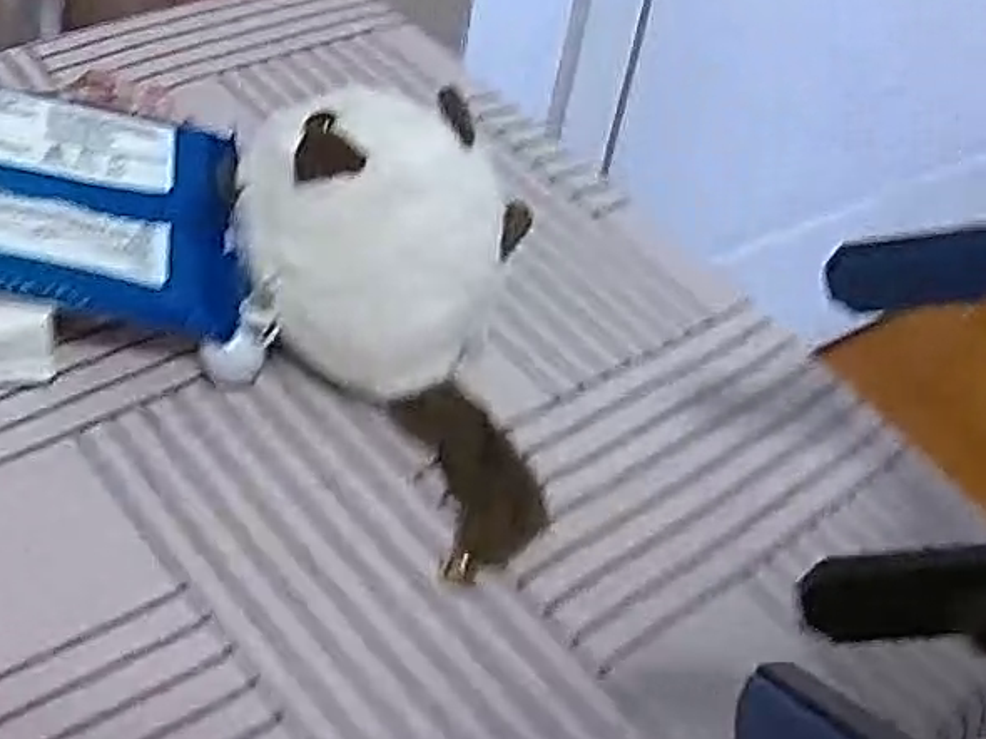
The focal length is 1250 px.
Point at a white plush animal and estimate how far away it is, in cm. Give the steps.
Pixel: (381, 229)
Edges: (312, 103), (457, 373)
Size in pixels = √((457 − 312)² + (373 − 103)²) = 306 px
Physical size ≈ 8.4 cm
Depth = focal length × physical size ÷ size in pixels = 1250 × 8.4 ÷ 306 = 34.3 cm
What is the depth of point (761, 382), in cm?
37.8
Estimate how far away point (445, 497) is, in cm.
33.3
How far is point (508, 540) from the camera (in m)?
0.321
